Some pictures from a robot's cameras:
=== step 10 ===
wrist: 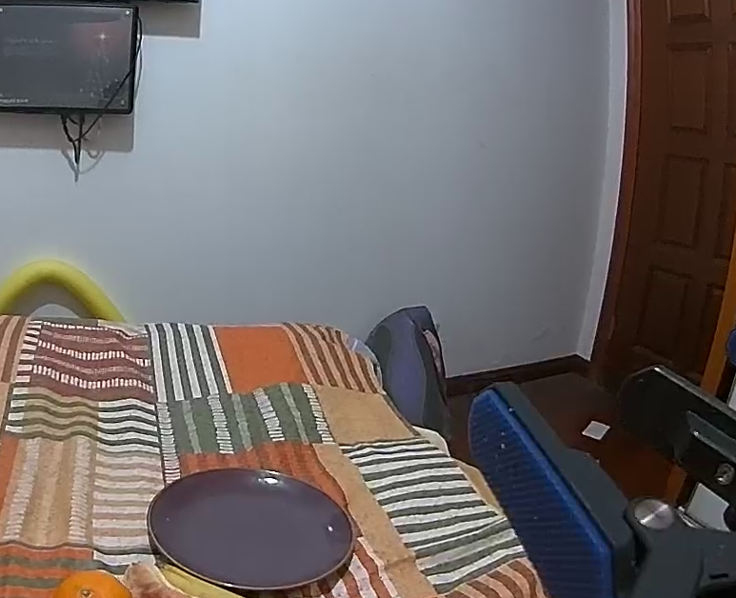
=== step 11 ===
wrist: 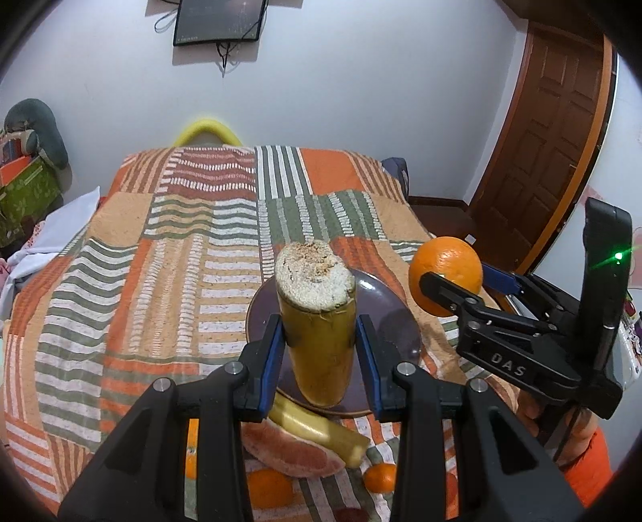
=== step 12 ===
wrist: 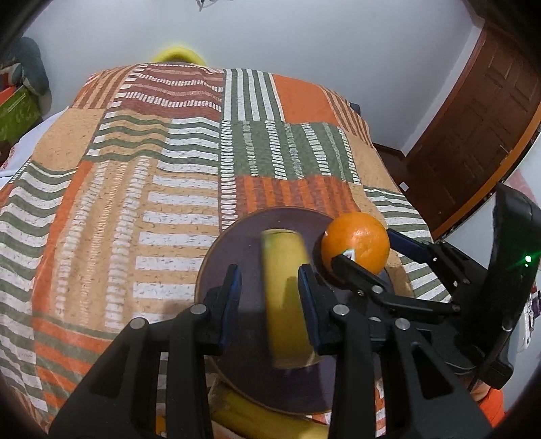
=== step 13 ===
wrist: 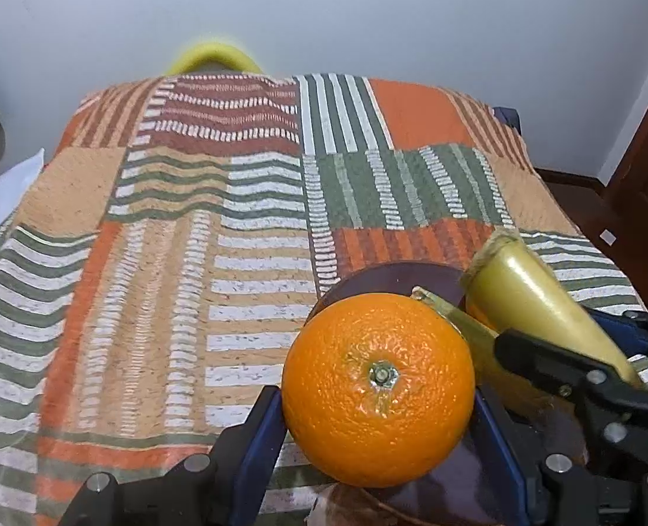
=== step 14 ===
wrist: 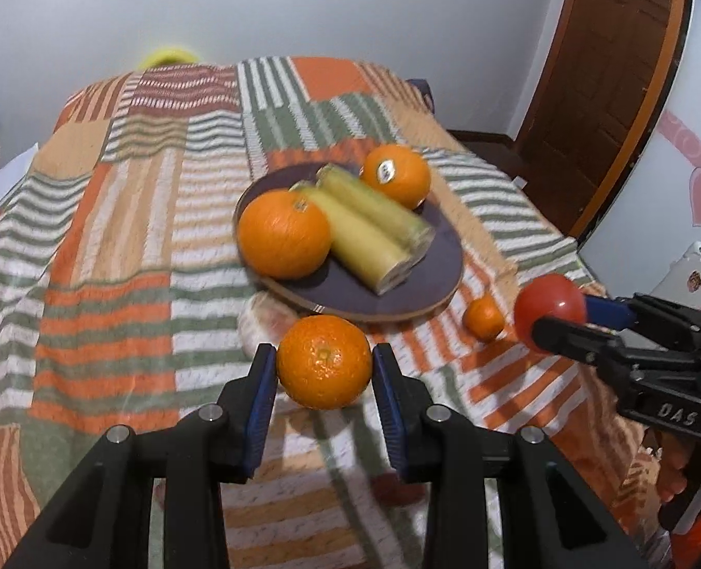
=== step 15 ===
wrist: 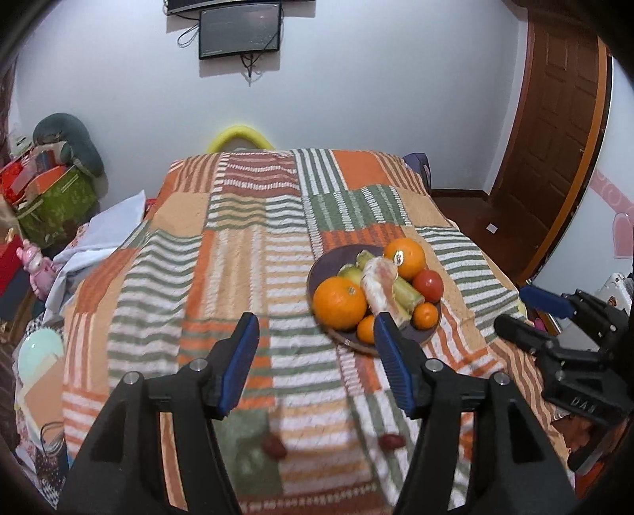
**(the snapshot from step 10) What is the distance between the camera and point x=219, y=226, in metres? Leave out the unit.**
1.60

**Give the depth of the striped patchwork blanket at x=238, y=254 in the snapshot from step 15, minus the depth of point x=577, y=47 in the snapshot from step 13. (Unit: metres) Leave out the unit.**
-0.72

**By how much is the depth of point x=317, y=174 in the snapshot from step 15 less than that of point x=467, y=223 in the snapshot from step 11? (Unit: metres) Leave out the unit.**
1.25

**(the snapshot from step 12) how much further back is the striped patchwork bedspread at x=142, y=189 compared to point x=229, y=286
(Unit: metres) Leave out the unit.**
0.09

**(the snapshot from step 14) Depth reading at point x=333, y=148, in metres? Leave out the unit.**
0.36

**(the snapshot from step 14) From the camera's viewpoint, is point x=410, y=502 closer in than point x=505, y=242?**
yes

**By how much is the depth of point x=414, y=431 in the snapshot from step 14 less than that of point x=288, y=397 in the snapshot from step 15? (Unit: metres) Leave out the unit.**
0.15

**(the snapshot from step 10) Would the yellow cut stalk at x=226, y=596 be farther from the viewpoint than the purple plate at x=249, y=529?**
no

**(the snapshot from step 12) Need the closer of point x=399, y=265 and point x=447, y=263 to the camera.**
point x=447, y=263

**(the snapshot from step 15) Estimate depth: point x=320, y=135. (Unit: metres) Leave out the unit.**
1.27

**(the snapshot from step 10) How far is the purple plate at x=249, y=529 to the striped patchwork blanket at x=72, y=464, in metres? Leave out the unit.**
0.21

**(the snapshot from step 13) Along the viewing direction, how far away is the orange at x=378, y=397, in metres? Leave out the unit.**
0.09

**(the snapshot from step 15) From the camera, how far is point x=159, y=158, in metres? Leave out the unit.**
1.08

